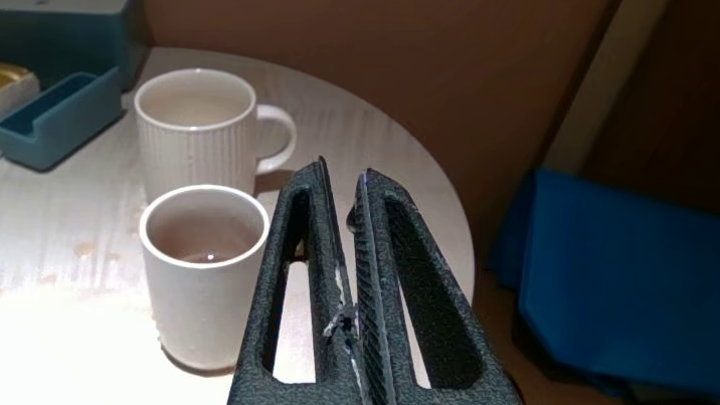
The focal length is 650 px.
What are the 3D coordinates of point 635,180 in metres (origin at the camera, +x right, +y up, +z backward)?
(0.364, 0.029, -0.899)

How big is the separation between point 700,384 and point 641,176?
27.0 cm

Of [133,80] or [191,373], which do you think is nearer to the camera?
[191,373]

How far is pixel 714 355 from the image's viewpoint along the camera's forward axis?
0.814 metres

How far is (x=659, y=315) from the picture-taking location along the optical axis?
2.682 ft

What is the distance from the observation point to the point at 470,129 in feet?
3.017

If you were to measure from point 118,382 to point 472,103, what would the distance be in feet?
2.059

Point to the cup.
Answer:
(204, 275)

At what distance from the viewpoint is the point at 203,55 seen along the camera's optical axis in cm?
75.6

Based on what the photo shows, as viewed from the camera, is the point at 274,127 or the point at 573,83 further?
the point at 573,83

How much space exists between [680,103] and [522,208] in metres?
0.224

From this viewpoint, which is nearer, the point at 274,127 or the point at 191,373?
the point at 191,373

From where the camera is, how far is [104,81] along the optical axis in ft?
1.911

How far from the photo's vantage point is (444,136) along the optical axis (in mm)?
923

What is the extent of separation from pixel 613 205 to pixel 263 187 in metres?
0.505

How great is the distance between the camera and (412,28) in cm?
80.2

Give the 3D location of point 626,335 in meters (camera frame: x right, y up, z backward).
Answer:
(0.315, -0.158, -0.798)

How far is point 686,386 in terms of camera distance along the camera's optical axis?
79.2 cm
